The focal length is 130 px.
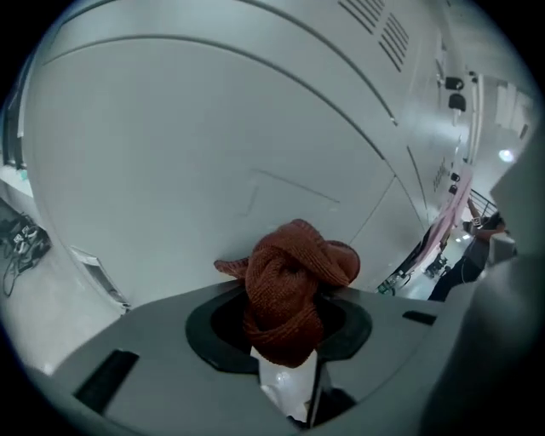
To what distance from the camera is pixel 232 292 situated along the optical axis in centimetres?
7.0

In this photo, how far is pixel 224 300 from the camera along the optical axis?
6.2cm

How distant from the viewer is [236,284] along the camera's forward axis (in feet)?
0.26

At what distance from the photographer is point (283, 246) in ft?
0.23

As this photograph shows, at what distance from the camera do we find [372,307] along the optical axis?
45 millimetres

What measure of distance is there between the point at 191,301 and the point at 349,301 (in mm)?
84

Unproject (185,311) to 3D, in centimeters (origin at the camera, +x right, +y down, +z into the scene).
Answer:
(-4.2, 4.4, 4.6)

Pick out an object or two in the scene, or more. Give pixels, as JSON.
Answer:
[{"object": "grey locker door", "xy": [204, 128]}, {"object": "rust-red knitted cloth", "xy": [293, 285]}]

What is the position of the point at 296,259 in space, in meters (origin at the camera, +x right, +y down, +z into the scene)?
(0.013, 0.023, 0.069)

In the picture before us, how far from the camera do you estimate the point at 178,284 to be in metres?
0.09

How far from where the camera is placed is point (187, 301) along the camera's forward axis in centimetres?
5.4

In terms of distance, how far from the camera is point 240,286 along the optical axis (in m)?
0.08
